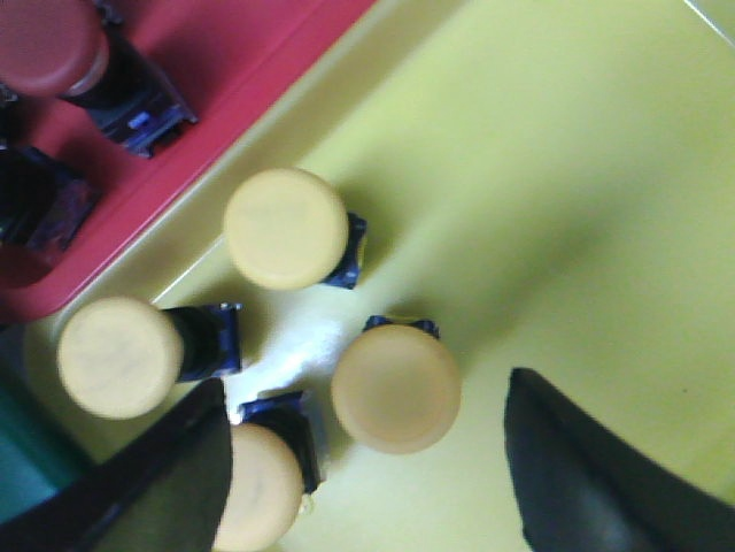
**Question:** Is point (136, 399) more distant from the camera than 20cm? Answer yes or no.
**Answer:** No

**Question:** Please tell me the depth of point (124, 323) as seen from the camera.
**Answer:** 0.173m

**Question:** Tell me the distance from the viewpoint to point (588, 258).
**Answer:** 0.236m

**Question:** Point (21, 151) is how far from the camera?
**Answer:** 0.222m

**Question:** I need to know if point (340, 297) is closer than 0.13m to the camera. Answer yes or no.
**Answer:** No

